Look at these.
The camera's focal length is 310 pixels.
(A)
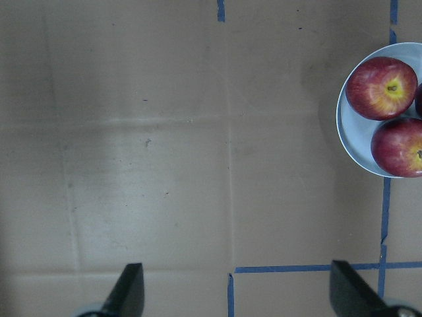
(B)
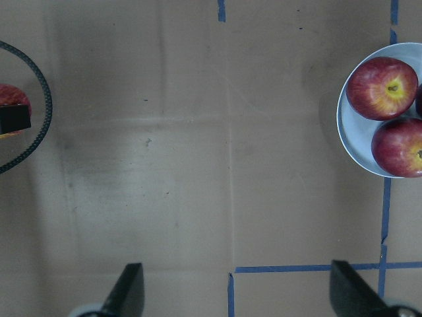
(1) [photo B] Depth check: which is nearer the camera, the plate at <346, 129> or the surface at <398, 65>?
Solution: The surface at <398, 65>.
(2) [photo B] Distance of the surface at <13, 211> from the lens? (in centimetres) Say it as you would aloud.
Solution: Forty-seven centimetres.
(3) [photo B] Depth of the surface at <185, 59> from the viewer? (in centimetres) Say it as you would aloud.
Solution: Forty-three centimetres.
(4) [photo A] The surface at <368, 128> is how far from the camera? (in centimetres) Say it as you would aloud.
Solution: Forty-three centimetres.
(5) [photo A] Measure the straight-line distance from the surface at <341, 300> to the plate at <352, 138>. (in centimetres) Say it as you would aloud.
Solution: Thirty-four centimetres.
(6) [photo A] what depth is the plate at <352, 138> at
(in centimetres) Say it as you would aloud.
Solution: Forty-three centimetres.
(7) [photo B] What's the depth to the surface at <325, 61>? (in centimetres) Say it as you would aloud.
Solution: Forty-three centimetres.
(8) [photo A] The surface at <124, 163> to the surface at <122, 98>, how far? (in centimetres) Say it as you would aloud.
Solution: Ten centimetres.
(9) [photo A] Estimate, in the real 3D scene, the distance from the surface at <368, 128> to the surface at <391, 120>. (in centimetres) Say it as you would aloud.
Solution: Three centimetres.
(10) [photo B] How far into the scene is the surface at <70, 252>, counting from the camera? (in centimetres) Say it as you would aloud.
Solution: Forty-eight centimetres.
